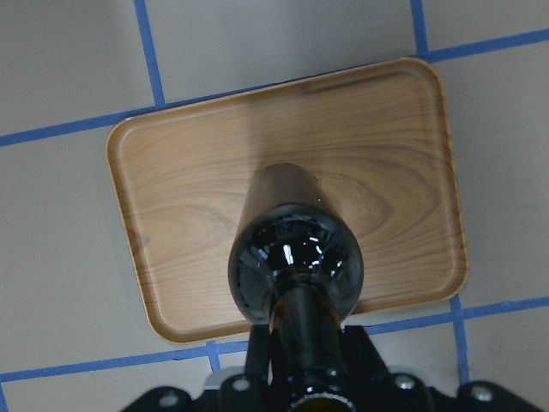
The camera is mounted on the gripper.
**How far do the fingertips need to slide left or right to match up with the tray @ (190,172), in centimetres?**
9.5 cm to the left

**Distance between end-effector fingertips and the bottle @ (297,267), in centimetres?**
roughly 3.8 cm

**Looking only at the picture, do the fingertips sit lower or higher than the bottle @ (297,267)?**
lower

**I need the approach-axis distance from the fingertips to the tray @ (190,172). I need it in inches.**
roughly 8.8 in

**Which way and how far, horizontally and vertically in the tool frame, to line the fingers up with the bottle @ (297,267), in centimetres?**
0.3 cm to the left and 2.7 cm up

